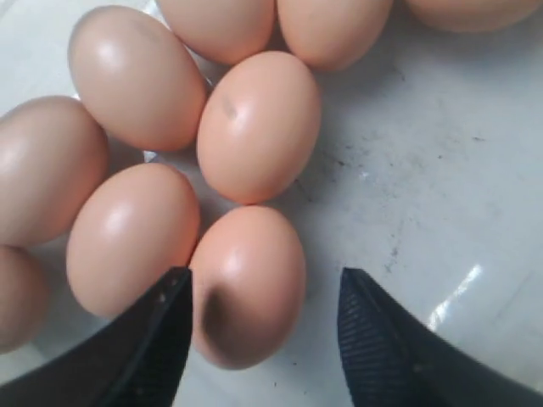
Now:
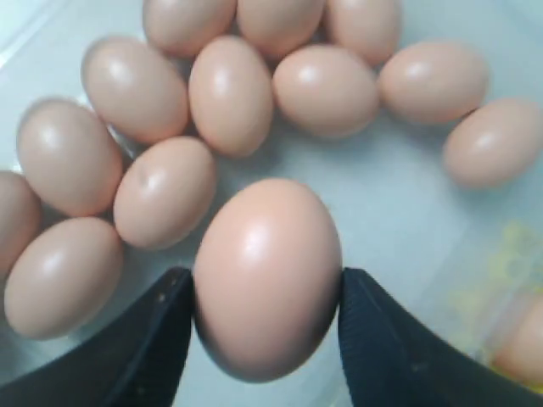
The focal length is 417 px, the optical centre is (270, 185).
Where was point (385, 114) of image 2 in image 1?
out of view
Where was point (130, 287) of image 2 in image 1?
hidden
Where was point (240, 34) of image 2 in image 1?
out of view
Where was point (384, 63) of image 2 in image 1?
out of view
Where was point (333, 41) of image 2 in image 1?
out of view
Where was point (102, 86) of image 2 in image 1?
out of view
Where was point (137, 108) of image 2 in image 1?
[222, 1]
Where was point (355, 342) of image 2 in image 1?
on the gripper
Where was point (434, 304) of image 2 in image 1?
out of view
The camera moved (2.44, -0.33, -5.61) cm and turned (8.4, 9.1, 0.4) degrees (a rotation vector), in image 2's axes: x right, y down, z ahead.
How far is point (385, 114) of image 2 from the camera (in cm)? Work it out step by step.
Match in image 1: out of view, so can't triangulate
Estimated depth ≈ 26.5 cm
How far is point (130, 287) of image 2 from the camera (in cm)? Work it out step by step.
Match in image 1: hidden, so can't triangulate
Estimated depth ≈ 23.0 cm
